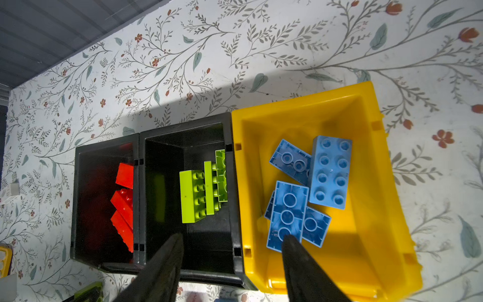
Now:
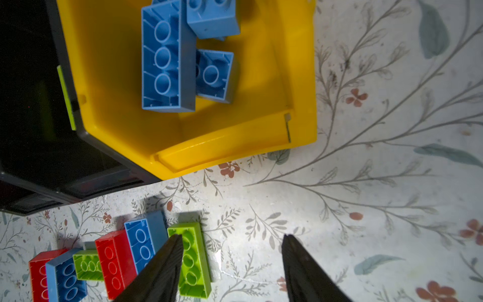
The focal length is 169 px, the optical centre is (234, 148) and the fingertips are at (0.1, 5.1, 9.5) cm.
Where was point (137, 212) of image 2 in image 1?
[211, 293]
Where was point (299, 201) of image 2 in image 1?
out of view
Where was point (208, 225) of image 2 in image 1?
out of view
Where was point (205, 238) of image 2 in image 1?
out of view
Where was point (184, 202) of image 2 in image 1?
[258, 299]
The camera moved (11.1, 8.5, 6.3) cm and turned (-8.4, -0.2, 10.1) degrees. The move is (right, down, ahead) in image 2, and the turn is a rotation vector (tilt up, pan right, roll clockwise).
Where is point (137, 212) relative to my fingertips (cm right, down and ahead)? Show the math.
Match in image 1: (211, 293)
Lens distortion: small
With the camera's turn undone = (211, 293) rotated by (8.4, 0.2, -10.1) degrees = (235, 256)
Disparity in x = 235 - 137 = 98 px
Pixels from centre = 235 - 234 = 1 px
Depth = (focal length × move right - pixels from centre × move ahead) / disparity = (169 × 11.1 - 1 × 6.3) / 98 = (1875.9 - 6.3) / 98 = 1869.6 / 98 = 19.1 cm
Right of the camera ≈ -10.9 cm
Down from the camera ≈ 6.7 cm
Offset = (right, down, depth) - fingertips = (-10.9, 6.7, 19.1) - (0.1, 5.1, 9.5) = (-11.0, 1.6, 9.6) cm
Between the fingers? no
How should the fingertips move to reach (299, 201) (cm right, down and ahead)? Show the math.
Match in image 1: out of view, so can't triangulate
Depth by eye ≈ 13.6 cm
Right of the camera ≈ 5.3 cm
Down from the camera ≈ 4.0 cm
Offset = (right, down, depth) - fingertips = (5.3, 4.0, 13.6) - (0.1, 5.1, 9.5) = (5.2, -1.1, 4.1) cm
Between the fingers? no
